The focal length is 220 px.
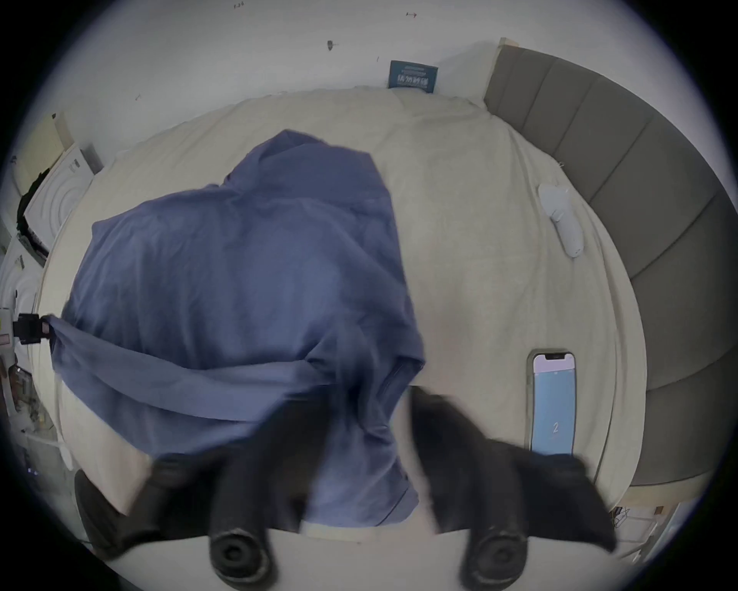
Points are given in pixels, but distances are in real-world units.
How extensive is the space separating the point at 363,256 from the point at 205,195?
0.22m

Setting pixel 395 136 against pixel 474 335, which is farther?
pixel 395 136

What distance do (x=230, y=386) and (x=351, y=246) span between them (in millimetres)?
154

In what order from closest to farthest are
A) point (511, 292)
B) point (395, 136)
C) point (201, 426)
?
point (201, 426), point (511, 292), point (395, 136)

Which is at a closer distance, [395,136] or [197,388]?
[197,388]

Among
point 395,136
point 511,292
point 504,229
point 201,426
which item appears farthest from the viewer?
point 395,136

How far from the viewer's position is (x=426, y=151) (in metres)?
0.28

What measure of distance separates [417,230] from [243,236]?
0.17m

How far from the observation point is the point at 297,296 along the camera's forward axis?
171mm

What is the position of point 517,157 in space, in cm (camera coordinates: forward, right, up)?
(29.7, 28.2, 26.2)

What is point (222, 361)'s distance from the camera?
14.9cm

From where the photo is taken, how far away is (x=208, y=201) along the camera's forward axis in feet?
0.65

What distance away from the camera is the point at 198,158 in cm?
28.4

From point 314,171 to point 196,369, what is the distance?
23.0 centimetres

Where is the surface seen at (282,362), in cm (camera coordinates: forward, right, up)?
(14.8, -6.4, -4.9)

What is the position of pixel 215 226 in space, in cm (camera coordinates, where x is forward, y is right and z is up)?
(19.1, -16.5, 7.5)

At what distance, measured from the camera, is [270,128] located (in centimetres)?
32.0

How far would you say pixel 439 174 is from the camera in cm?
25.5

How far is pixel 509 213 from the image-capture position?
0.23 metres

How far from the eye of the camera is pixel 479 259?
203 millimetres

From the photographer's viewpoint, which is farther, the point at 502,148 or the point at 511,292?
the point at 502,148

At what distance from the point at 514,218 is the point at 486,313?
0.15 metres

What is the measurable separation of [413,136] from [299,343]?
0.36 m
